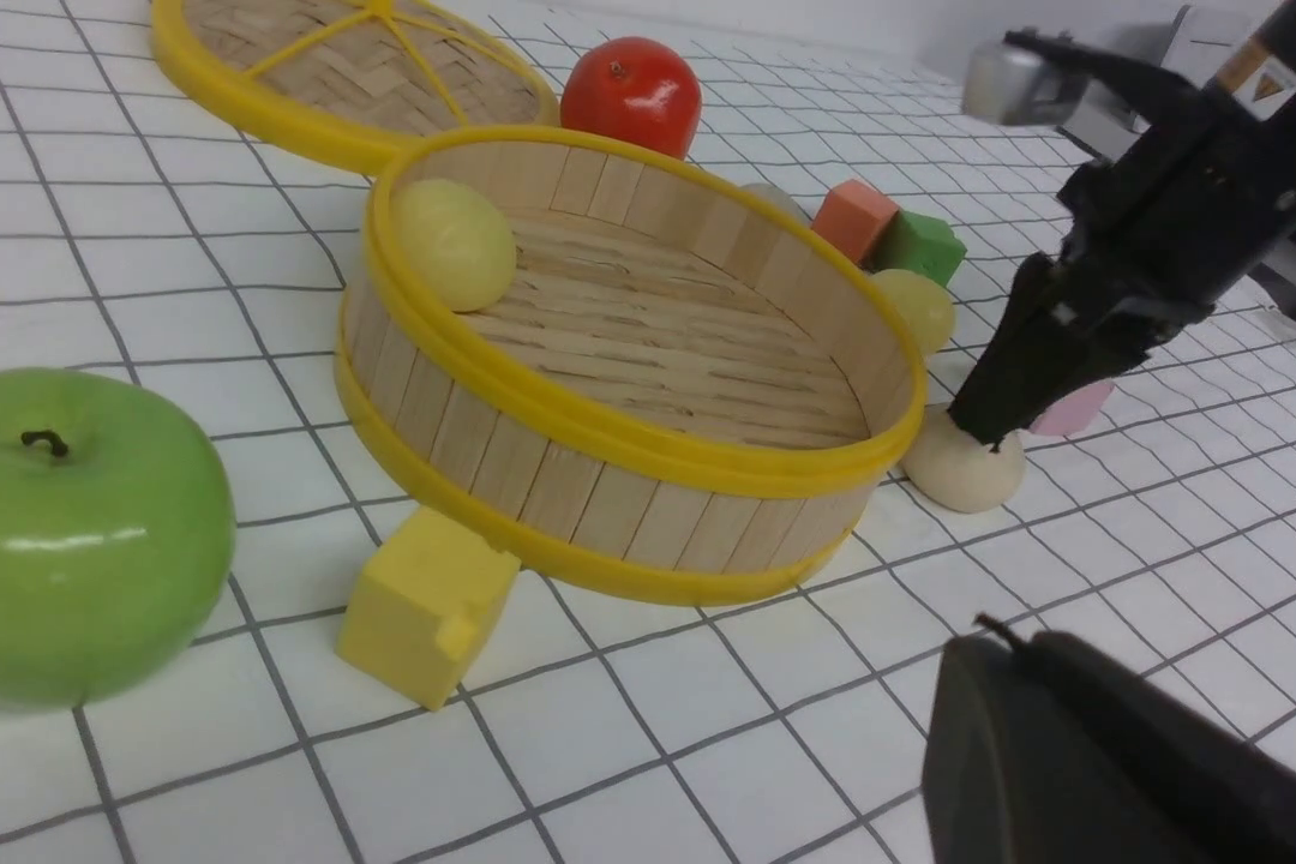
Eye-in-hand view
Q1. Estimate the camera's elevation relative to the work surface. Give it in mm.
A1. ~243 millimetres

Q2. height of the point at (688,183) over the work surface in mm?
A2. ~59 millimetres

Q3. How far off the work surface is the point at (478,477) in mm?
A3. ~22 millimetres

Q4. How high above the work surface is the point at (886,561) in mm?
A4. ~0 millimetres

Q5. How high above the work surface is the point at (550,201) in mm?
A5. ~34 millimetres

